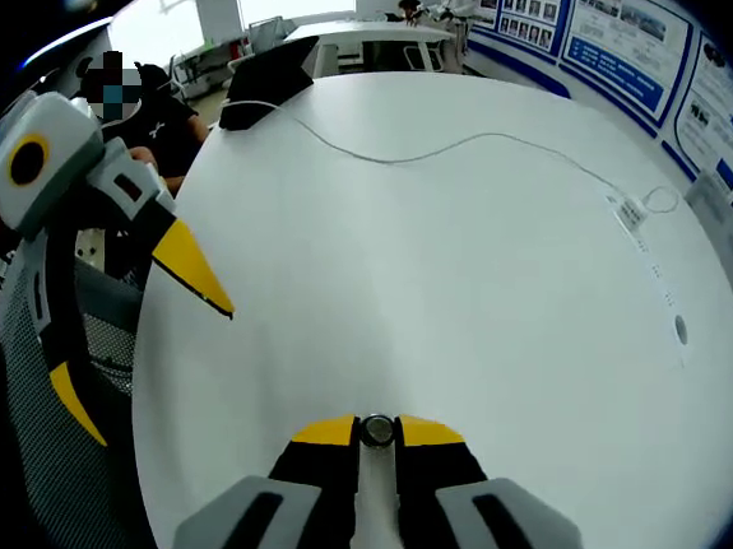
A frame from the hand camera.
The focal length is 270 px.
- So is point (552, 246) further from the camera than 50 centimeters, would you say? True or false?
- False.
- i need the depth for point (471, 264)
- 20.4 centimeters.
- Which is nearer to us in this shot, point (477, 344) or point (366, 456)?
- Point (366, 456).
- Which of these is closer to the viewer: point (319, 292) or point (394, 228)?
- Point (319, 292).
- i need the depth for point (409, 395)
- 15.4 centimeters.
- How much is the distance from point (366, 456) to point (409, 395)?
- 4.7 centimeters.
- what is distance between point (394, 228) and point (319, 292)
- 8.4 centimeters.
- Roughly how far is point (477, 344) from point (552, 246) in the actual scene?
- 13.4 centimeters.
